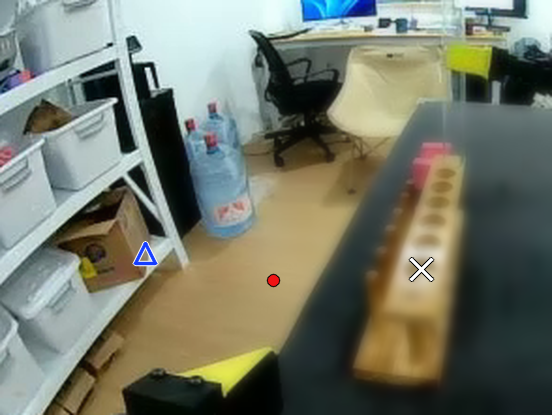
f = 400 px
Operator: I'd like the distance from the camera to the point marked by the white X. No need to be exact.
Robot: 0.3 m
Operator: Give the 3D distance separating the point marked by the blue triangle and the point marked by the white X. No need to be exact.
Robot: 1.5 m
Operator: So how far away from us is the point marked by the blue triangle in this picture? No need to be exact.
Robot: 1.6 m
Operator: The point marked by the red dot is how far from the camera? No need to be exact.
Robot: 1.6 m
